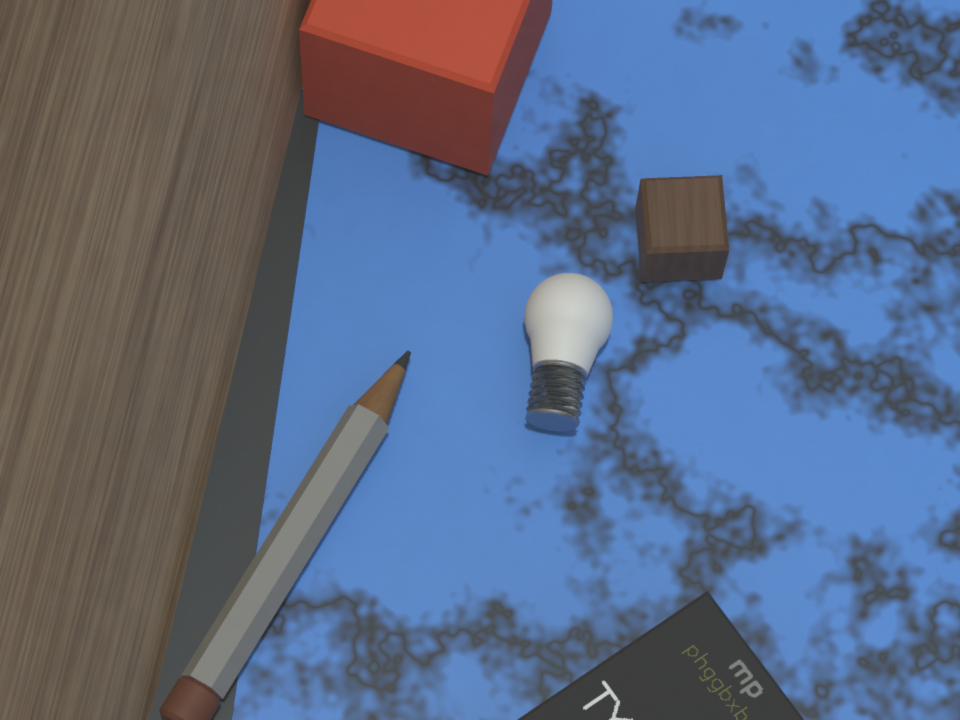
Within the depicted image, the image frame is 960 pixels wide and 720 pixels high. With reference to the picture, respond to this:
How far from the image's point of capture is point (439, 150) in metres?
0.67

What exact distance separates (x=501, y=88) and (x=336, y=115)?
46mm

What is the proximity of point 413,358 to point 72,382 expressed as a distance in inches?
7.96

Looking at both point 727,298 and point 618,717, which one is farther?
point 727,298

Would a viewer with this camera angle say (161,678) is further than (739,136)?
No

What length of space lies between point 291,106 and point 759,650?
158 mm

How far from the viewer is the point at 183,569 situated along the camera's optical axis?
2.096 ft

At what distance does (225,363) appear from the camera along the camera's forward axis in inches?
25.32

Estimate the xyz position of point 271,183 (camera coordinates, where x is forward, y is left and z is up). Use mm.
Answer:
(663, 46, 39)

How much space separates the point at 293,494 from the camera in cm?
64.4

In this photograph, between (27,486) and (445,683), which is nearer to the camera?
(27,486)

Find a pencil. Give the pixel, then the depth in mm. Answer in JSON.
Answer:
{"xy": [284, 552], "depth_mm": 634}

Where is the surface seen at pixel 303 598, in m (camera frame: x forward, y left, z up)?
(0.642, 0.037, -0.051)

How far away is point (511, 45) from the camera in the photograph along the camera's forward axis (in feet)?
2.10

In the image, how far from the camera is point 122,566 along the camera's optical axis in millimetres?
553

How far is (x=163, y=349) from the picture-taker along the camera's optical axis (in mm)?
552

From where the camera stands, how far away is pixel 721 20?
69.4 centimetres

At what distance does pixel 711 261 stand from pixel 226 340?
108mm
